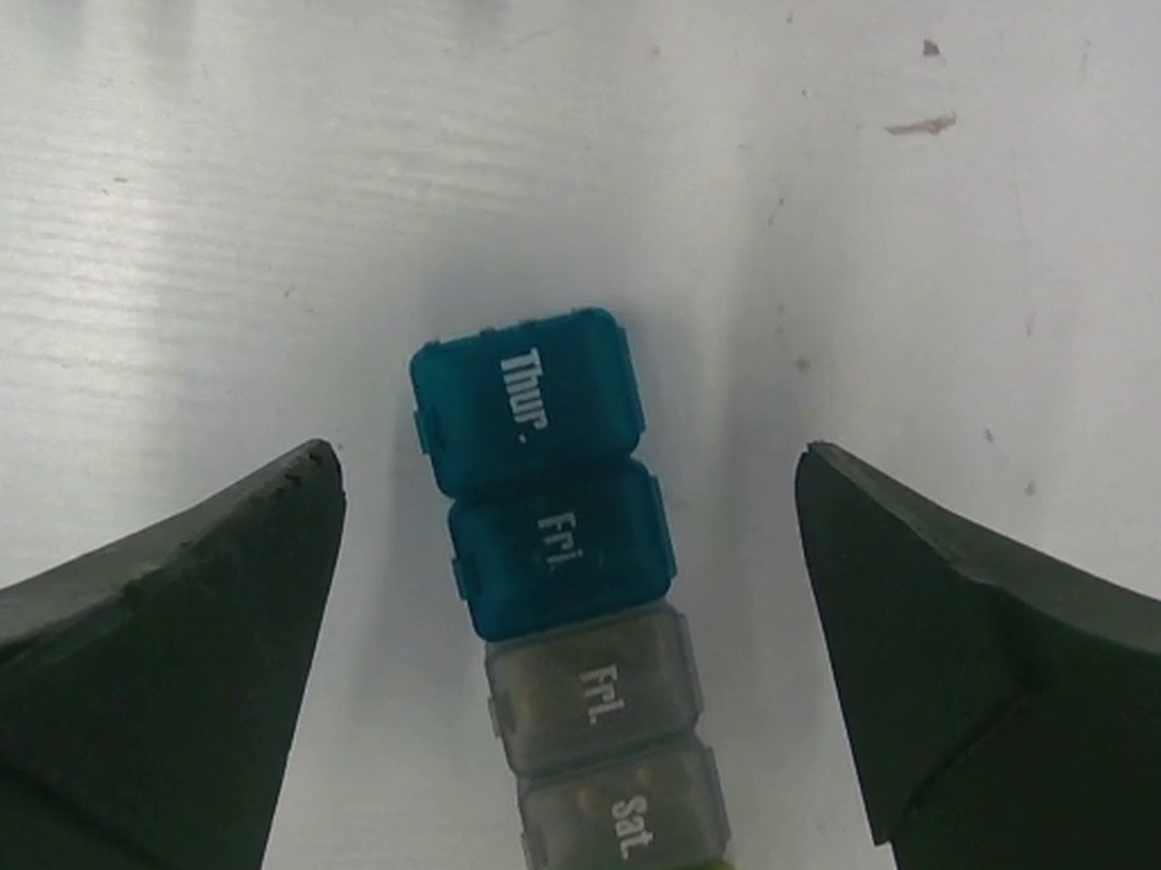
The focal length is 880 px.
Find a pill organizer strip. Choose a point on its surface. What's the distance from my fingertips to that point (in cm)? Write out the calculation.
Where the fingertips would meet: pixel (570, 463), depth ≈ 14.9 cm
Pill organizer strip: pixel (556, 581), depth ≈ 16.3 cm
Forward = object depth - fingertip depth = 16.3 - 14.9 = 1.4 cm
Right of the fingertips ≈ -0.3 cm
Down from the fingertips ≈ 2.4 cm
Total distance = √(forward² + right² + down²) = √(1.4² + (-0.3)² + 2.4²) = 2.8 cm
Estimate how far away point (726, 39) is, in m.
0.181
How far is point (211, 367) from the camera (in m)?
0.174
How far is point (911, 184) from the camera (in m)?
0.189
